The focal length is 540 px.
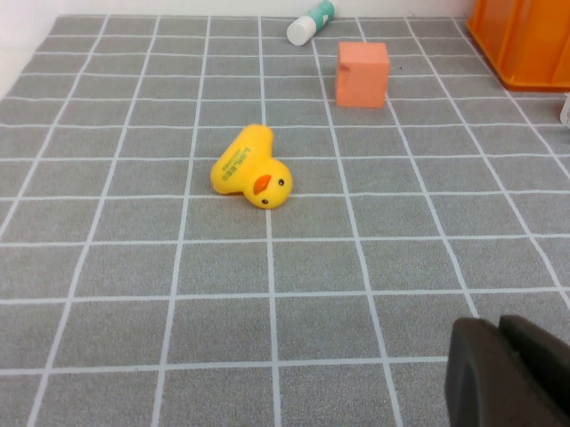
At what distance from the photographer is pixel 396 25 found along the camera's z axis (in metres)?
0.535

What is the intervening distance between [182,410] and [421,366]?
10.6cm

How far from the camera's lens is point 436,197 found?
0.333 m

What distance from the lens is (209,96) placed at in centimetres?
42.2

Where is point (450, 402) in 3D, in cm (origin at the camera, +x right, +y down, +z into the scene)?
(3.5, 3.7, 11.3)

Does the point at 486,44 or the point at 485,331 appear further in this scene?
the point at 486,44

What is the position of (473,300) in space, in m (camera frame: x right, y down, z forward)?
(0.096, 0.037, 0.272)

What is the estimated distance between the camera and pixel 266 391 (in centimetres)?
23.2

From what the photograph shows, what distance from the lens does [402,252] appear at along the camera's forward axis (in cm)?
29.5

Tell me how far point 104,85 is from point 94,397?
278 millimetres

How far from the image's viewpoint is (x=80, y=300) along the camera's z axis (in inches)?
10.55

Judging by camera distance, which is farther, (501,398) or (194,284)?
(194,284)

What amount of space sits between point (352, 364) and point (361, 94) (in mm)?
230

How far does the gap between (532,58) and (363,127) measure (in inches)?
5.96

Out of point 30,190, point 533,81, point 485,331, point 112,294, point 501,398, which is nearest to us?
point 501,398

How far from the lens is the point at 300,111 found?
407mm

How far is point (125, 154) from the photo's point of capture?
1.185ft

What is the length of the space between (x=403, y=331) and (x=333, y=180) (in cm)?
12.1

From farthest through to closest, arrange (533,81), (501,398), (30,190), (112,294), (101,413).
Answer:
(533,81), (30,190), (112,294), (101,413), (501,398)

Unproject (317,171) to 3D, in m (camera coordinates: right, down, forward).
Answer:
(0.023, -0.035, 0.350)

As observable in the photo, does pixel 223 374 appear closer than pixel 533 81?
Yes

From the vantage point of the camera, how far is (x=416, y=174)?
35.0 centimetres

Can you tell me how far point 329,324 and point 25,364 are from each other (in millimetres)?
138
